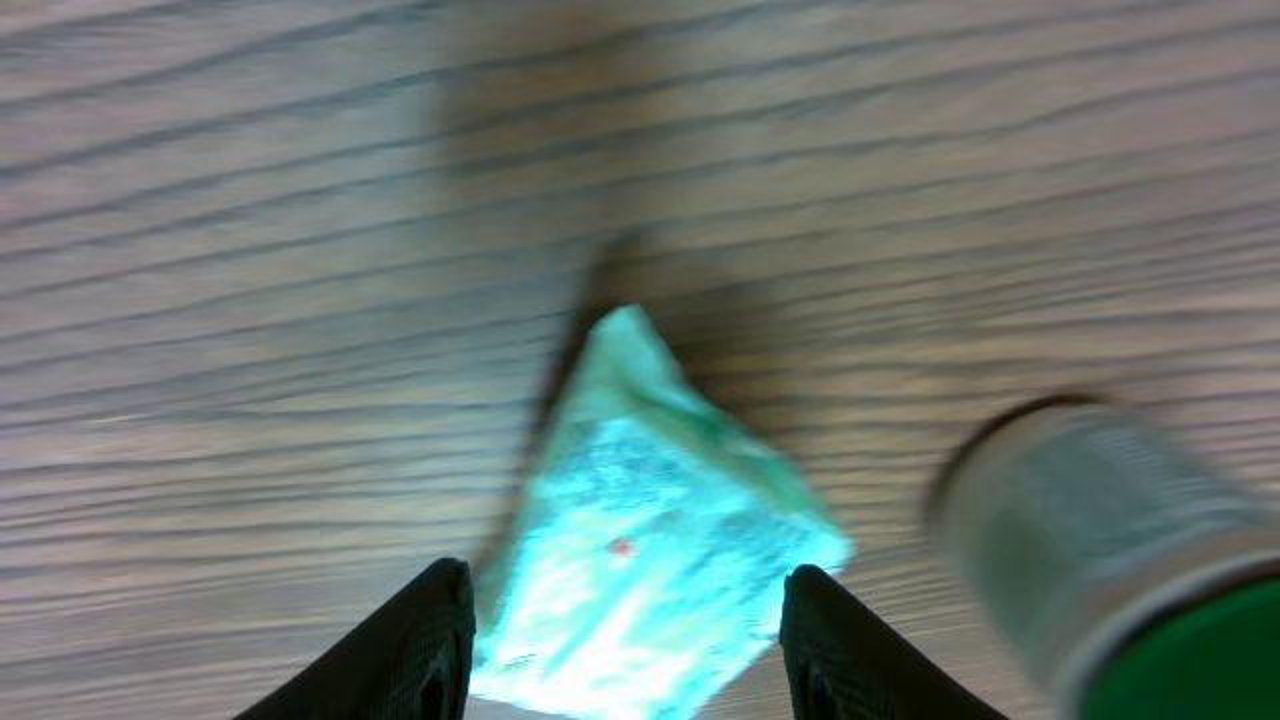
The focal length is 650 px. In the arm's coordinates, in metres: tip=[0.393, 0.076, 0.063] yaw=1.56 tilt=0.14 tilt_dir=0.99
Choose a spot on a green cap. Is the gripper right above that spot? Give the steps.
Green cap: at (1197, 671)
Spot straight below the gripper: (613, 458)
Error right in the picture ≈ 0.102 m
Error up in the picture ≈ -0.029 m
Picture right, in the arm's axes = (cos(yaw), sin(yaw)) = (cos(1.56), sin(1.56)) = (0.011, 1.000)
Picture up, in the arm's axes = (-sin(yaw), cos(yaw)) = (-1.000, 0.011)
Move = error right · picture right + error up · picture up = 0.102 · (0.011, 1.000) + (-0.029) · (-1.000, 0.011) = (0.030, 0.102) m
Goal = tip + move = (0.393, 0.076) + (0.030, 0.102) = (0.423, 0.178) m
Distance to move = √(0.030² + 0.102²) = 0.106 m
Lined up (within 0.02 m)? 0.106 ≥ 0.02, so no
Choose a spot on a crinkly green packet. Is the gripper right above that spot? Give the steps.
Crinkly green packet: at (673, 519)
Spot straight below the gripper: (613, 458)
Error right in the picture ≈ 0.011 m
Error up in the picture ≈ -0.014 m
Picture right, in the arm's axes = (cos(yaw), sin(yaw)) = (cos(1.56), sin(1.56)) = (0.011, 1.000)
Picture up, in the arm's axes = (-sin(yaw), cos(yaw)) = (-1.000, 0.011)
Move = error right · picture right + error up · picture up = 0.011 · (0.011, 1.000) + (-0.014) · (-1.000, 0.011) = (0.014, 0.011) m
Goal = tip + move = (0.393, 0.076) + (0.014, 0.011) = (0.407, 0.087) m
Distance to move = √(0.014² + 0.011²) = 0.018 m
Lined up (within 0.02 m)? 0.018 < 0.02, so yes
